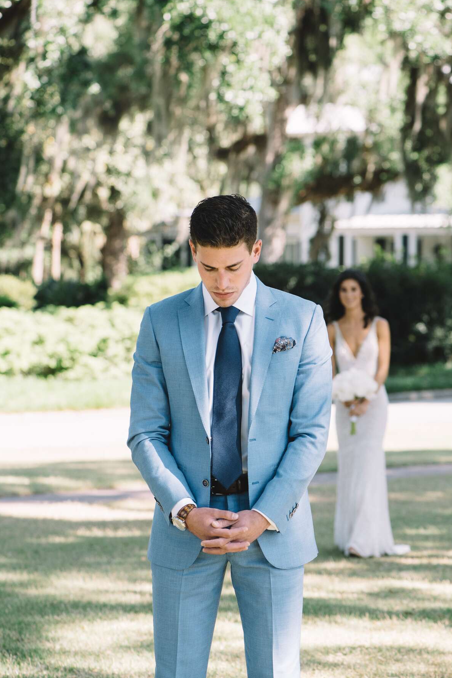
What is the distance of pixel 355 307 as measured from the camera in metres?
7.11

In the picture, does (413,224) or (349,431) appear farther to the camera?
(413,224)

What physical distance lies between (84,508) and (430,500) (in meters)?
3.34

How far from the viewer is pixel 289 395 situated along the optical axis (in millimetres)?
2865

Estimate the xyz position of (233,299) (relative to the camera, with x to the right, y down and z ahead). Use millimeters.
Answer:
(24, -122, 2869)

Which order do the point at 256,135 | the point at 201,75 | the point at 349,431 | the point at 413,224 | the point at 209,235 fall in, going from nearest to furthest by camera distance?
1. the point at 209,235
2. the point at 349,431
3. the point at 201,75
4. the point at 256,135
5. the point at 413,224

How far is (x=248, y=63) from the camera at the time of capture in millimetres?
14140

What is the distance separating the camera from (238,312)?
9.54 feet

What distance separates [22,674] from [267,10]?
11.7 metres

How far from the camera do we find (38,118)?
53.9ft

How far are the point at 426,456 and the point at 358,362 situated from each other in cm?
451

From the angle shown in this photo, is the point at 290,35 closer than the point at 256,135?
Yes

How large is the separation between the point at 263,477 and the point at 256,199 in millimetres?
37489

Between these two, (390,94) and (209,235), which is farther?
(390,94)

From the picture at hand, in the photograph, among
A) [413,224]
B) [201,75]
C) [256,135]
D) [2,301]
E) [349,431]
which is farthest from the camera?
[413,224]

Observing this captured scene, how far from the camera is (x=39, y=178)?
79.3 ft

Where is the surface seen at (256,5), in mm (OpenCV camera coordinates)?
(465, -5000, 13774)

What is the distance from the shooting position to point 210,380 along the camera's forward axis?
2872 mm

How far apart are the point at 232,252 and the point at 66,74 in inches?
512

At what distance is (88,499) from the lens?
29.2ft

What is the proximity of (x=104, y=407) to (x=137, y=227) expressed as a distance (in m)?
14.1

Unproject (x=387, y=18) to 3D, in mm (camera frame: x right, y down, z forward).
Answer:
(2629, -5199, 14896)

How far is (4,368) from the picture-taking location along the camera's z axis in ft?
52.9
